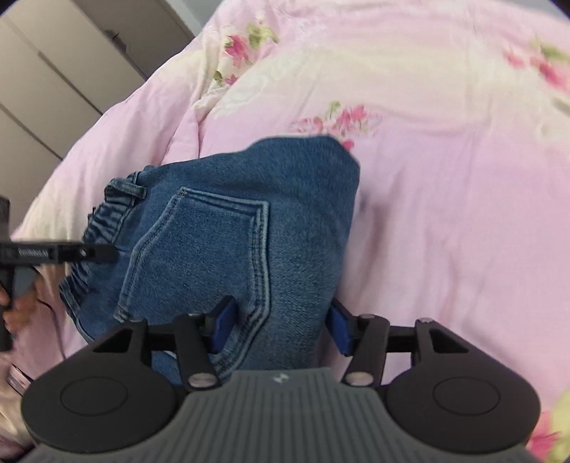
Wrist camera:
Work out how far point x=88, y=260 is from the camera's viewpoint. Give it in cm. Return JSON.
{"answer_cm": 20.9}
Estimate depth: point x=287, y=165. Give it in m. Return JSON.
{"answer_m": 0.173}
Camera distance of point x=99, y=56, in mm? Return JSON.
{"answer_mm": 1221}
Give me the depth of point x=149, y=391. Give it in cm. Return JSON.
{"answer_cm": 4.8}
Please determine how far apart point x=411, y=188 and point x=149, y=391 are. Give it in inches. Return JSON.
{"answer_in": 8.1}
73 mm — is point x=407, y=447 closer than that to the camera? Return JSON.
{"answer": true}
